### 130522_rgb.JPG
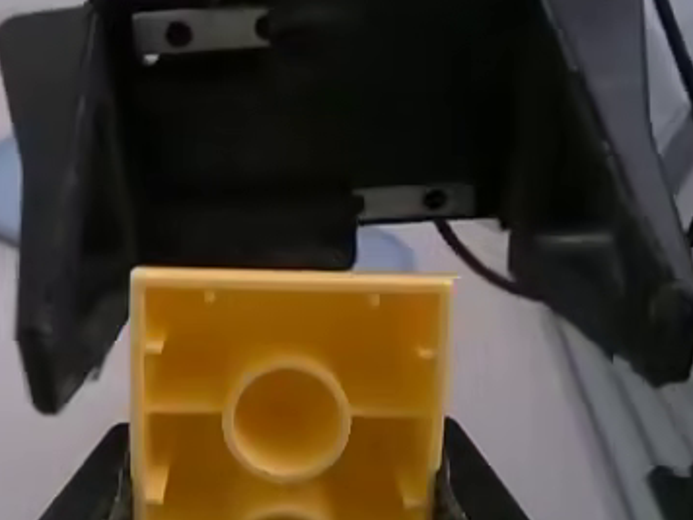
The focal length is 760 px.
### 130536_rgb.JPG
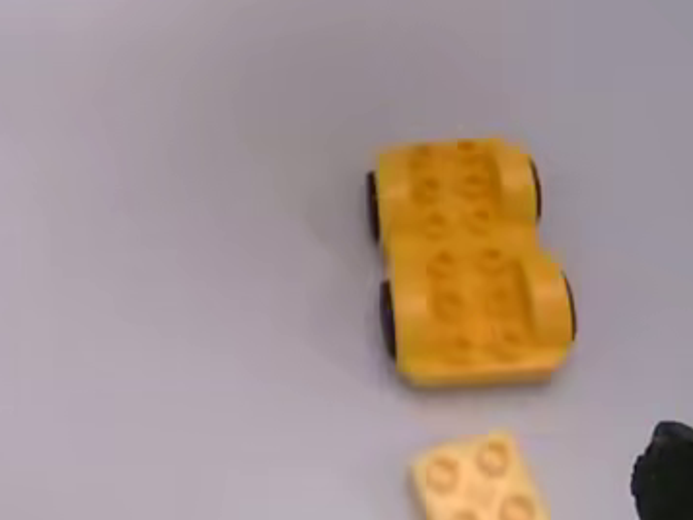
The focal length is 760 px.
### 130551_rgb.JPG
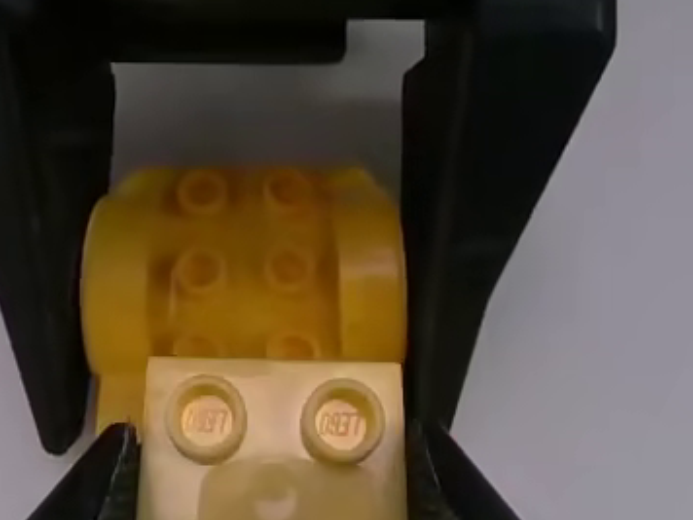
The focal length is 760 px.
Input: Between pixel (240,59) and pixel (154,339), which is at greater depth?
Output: I think pixel (240,59).
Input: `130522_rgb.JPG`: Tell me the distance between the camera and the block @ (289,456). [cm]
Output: Approximately 8.0 cm.
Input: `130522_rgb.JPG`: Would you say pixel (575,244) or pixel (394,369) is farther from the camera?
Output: That's pixel (575,244).
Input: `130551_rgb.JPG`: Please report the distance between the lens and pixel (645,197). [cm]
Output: The depth is 17.5 cm.
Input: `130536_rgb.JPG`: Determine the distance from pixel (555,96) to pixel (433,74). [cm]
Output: The distance is about 5.3 cm.
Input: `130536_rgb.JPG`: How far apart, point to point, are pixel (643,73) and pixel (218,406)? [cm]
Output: Around 22.8 cm, point to point.
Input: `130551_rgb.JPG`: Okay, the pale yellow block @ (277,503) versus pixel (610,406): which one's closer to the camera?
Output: Pretty sure it's the pale yellow block @ (277,503).
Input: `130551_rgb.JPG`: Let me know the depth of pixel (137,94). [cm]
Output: Around 17.8 cm.
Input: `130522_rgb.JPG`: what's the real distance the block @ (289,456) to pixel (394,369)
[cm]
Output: Straight line: 1.4 cm.
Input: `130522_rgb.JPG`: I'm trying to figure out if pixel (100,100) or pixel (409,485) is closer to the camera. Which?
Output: Pixel (409,485), by the look of it.
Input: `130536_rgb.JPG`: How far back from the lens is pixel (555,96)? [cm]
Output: Approximately 33.2 cm.
